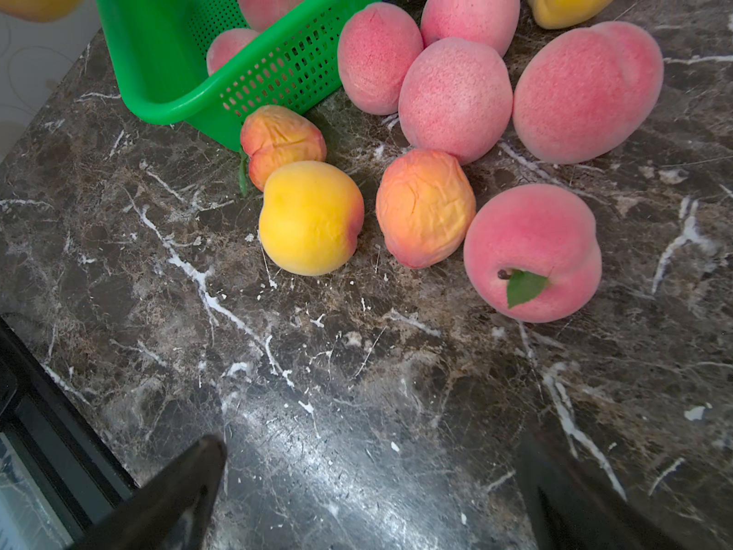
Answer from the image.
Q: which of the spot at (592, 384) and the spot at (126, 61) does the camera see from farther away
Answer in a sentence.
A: In terms of distance to the camera, between the spot at (592, 384) and the spot at (126, 61) the larger belongs to the spot at (126, 61).
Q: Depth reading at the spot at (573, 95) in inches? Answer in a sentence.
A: The distance from the camera to the spot at (573, 95) comes out to 7.1 inches.
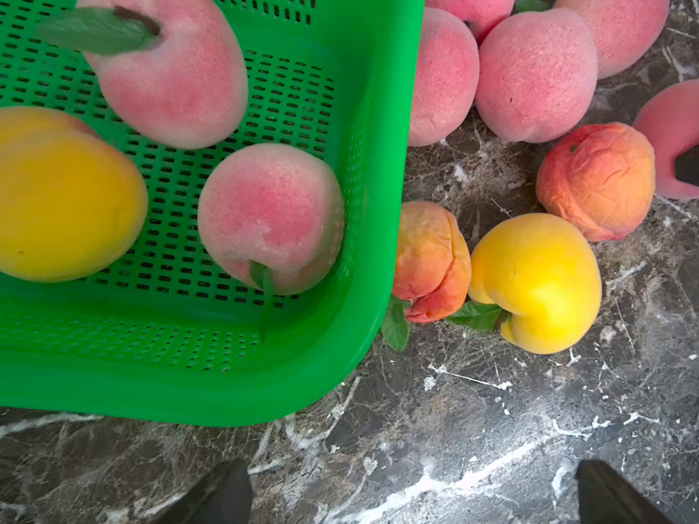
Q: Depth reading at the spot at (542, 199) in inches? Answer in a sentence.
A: The distance from the camera to the spot at (542, 199) comes out to 9.6 inches.
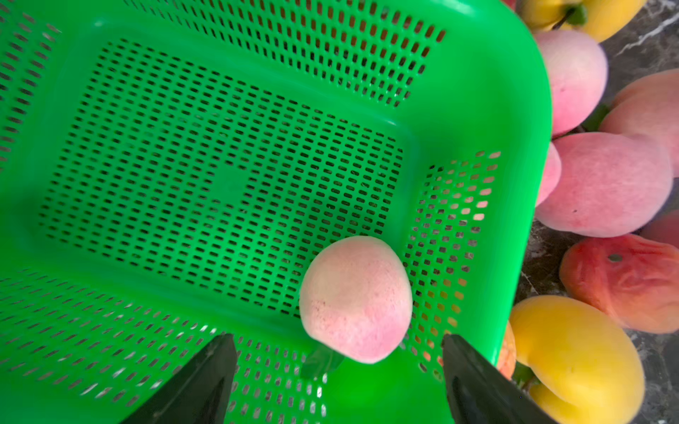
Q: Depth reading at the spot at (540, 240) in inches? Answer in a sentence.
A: The distance from the camera to the spot at (540, 240) comes out to 9.0 inches.
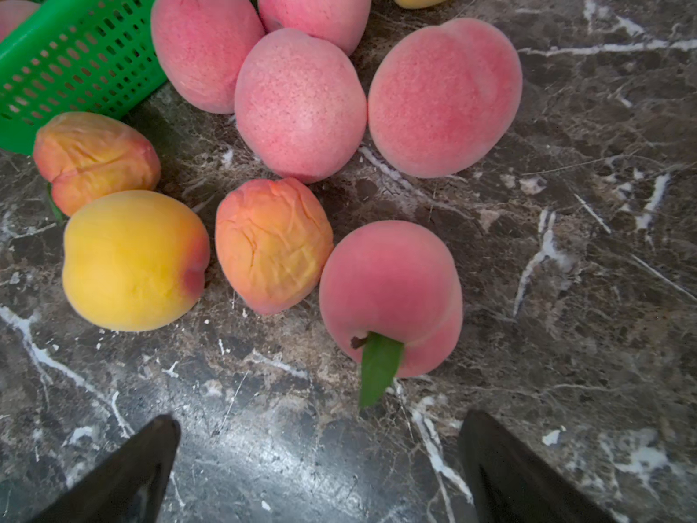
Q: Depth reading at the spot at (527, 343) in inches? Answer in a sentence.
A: The distance from the camera to the spot at (527, 343) comes out to 7.8 inches.
